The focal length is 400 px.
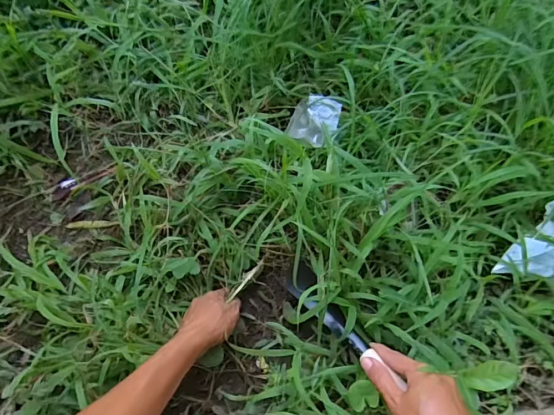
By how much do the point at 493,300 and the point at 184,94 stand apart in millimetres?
567

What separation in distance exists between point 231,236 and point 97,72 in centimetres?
41.0

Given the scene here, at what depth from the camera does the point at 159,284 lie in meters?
0.520

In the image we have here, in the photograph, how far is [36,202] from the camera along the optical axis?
2.101 ft

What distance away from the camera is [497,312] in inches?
21.15

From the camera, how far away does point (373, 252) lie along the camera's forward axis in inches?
23.79

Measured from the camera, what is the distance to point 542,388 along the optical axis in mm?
499

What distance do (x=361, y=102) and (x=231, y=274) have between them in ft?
1.182

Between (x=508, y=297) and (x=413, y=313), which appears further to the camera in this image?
(x=508, y=297)

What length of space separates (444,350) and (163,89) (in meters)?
0.570

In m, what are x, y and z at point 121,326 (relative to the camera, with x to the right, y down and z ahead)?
(-0.180, 0.138, 0.466)

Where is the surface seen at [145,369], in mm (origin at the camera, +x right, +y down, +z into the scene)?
(-124, 153, 379)

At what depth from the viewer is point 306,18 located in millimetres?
640

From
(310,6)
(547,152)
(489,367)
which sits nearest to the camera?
(489,367)

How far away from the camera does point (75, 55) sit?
659 millimetres

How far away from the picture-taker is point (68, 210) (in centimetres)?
63.1

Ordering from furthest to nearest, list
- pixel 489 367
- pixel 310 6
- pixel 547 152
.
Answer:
pixel 310 6 > pixel 547 152 > pixel 489 367

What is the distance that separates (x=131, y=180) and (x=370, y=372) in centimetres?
42.2

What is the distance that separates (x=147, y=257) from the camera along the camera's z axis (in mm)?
521

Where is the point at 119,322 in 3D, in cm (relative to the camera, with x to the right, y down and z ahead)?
(-18.3, 13.3, 46.7)

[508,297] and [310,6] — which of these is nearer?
[508,297]

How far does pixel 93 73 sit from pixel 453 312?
0.685m

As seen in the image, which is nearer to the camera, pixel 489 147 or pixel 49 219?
pixel 489 147
